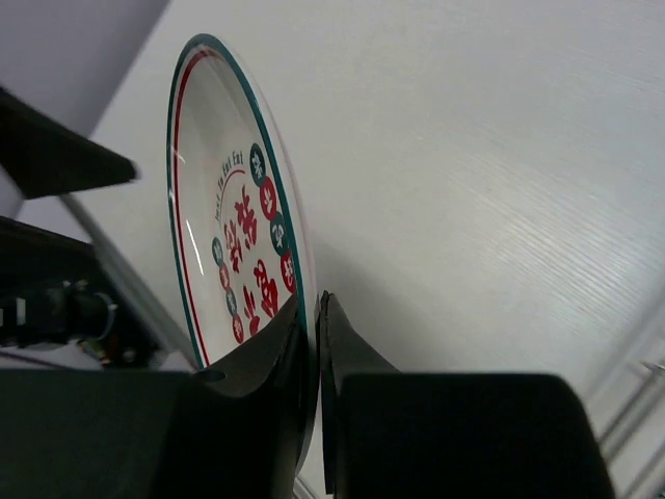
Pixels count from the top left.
<question>How much distance separates the camera from the surface at [542, 25], in cm?</question>
<answer>38.2 cm</answer>
<question>Is the gap between the camera and the surface at [441, 40] smaller than 26 cm?</question>
<answer>No</answer>
<question>What's the distance to the surface at [202, 20] from the camera position, in cm?</question>
<answer>58.9 cm</answer>
<question>The surface at [441, 40] from the surface at [189, 163], distance, in cm?</question>
<answer>32.6 cm</answer>
<question>How far off is the surface at [173, 183] from whoever took this picture, in cm?</question>
<answer>24.8 cm</answer>
